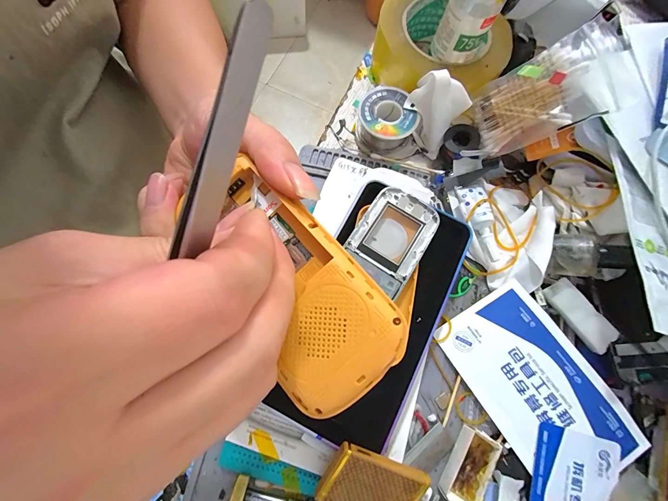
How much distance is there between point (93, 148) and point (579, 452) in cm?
43.4

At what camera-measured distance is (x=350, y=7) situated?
1322mm

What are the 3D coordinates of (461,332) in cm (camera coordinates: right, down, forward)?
(10.0, 6.5, 23.0)

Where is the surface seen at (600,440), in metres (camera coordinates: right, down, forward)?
(0.185, 0.132, 0.203)

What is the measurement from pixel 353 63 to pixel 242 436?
1.496 m

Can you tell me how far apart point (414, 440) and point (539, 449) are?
3.40 inches

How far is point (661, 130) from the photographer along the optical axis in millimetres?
218

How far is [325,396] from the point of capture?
0.340ft

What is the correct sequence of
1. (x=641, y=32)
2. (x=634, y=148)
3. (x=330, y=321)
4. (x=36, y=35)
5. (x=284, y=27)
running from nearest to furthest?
(x=330, y=321) → (x=36, y=35) → (x=634, y=148) → (x=641, y=32) → (x=284, y=27)

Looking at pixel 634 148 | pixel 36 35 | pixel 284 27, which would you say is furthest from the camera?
pixel 284 27

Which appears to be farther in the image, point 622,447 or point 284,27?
point 284,27

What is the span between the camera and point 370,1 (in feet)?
4.153

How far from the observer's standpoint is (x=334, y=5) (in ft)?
4.365

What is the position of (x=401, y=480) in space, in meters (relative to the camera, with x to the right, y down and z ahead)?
(0.041, 0.141, 0.179)

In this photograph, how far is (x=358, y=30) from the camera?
1.320 metres

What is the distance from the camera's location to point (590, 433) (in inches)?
8.05

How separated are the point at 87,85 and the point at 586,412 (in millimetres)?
464

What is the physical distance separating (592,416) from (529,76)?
0.258 meters

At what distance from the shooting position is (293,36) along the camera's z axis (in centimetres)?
123.8

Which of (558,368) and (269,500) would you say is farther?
(558,368)

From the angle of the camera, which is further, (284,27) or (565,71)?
(284,27)

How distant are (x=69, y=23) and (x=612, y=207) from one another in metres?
0.422

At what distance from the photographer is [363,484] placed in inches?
7.12
